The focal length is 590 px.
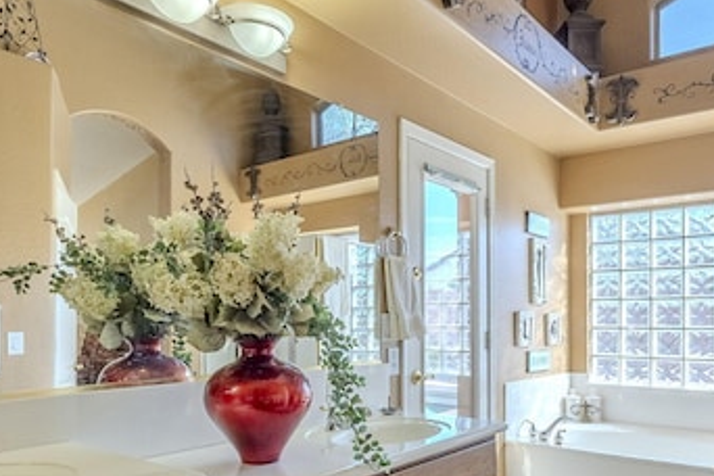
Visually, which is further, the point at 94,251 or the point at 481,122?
the point at 481,122

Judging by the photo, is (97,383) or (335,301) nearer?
(97,383)

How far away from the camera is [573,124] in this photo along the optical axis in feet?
11.7

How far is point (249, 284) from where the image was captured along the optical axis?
4.82 feet

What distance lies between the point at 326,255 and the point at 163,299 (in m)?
0.97

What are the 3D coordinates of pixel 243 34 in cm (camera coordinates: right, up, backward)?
(-38, 67, -212)

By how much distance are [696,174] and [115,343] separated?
3.54 meters

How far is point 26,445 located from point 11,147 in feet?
2.35

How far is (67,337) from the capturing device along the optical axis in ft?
5.09

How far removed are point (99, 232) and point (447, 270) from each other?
1.88 m

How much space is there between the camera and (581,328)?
4.26 metres

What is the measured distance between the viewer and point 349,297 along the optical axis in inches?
95.6

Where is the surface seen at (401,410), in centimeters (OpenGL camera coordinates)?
(21, -80, -264)

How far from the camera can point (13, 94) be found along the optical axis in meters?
1.52

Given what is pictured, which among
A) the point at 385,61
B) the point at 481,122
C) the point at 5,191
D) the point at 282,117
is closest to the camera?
the point at 5,191

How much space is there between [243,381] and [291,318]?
0.21 meters

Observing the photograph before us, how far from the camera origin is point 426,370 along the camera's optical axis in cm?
288

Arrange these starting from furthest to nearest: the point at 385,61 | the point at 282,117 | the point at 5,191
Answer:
the point at 385,61 → the point at 282,117 → the point at 5,191

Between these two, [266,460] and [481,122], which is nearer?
[266,460]

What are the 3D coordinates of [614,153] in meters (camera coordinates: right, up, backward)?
(1.77, 0.56, -4.04)

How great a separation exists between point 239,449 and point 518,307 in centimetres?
249

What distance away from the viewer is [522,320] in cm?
362

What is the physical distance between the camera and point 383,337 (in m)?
2.49
